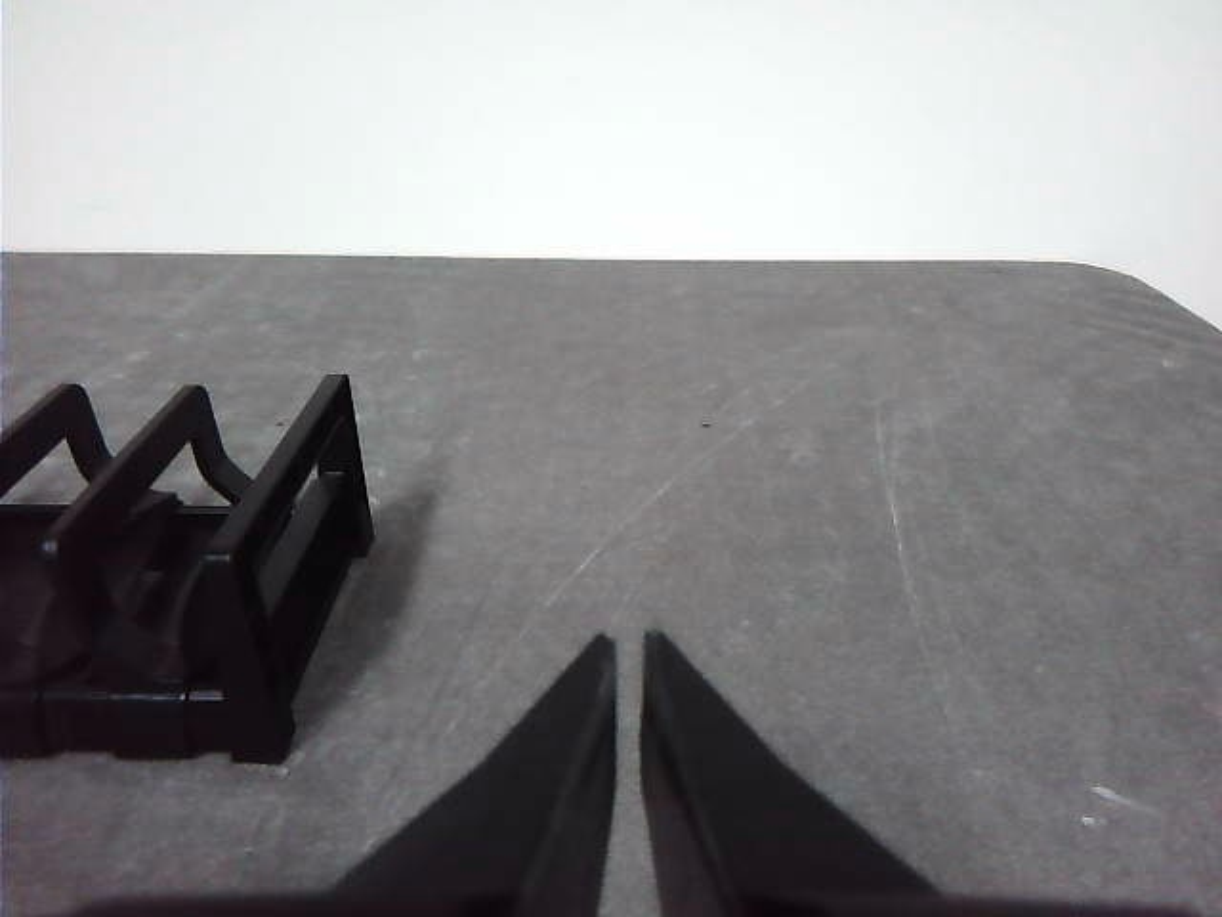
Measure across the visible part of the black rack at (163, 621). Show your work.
Actual size ~ 13.1 cm
Edges: (186, 386), (186, 753)
Apparent size = 753 - 386 = 367 px
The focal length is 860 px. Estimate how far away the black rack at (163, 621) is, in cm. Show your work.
Depth = focal length * actual size / apparent size = 860 * 13.1 / 367 = 30.7 cm
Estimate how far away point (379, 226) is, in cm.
70.4
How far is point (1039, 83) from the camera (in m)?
0.658
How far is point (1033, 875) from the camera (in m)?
0.241
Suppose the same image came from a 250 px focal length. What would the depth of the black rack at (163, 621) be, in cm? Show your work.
Depth = focal length * actual size / apparent size = 250 * 13.1 / 367 = 8.9 cm
